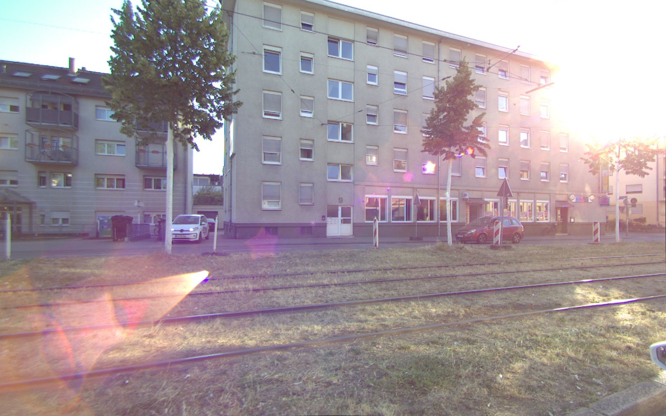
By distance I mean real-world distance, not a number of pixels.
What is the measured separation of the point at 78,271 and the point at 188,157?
3146 centimetres

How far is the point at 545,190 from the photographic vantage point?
3069 cm

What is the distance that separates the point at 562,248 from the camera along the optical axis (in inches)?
569

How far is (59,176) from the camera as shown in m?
29.5

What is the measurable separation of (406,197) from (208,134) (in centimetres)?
1759

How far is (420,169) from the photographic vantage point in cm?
2554

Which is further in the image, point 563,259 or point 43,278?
point 563,259

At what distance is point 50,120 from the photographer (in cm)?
2806

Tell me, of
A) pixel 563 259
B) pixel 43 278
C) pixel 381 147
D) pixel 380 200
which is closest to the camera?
pixel 43 278

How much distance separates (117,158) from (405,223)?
25858 millimetres

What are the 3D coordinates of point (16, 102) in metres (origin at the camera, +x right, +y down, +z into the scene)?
(-26.38, -8.60, 28.25)

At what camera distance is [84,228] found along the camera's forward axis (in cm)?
2768

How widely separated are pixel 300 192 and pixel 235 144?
4789mm

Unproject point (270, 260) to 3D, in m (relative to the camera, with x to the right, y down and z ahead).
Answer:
(-1.81, 1.34, 9.54)

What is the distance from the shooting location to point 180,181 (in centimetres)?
3250

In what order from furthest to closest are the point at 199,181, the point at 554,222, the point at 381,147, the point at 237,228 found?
the point at 199,181 → the point at 554,222 → the point at 381,147 → the point at 237,228

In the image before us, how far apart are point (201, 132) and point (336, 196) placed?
12744 mm

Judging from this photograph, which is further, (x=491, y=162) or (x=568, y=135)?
(x=568, y=135)

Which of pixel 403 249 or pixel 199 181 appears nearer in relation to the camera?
pixel 403 249

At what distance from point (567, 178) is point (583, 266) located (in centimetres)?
2663

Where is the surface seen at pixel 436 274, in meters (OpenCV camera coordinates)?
(2.40, 1.47, 8.10)

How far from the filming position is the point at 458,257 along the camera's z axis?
11.4 m

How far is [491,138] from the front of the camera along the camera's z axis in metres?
28.2
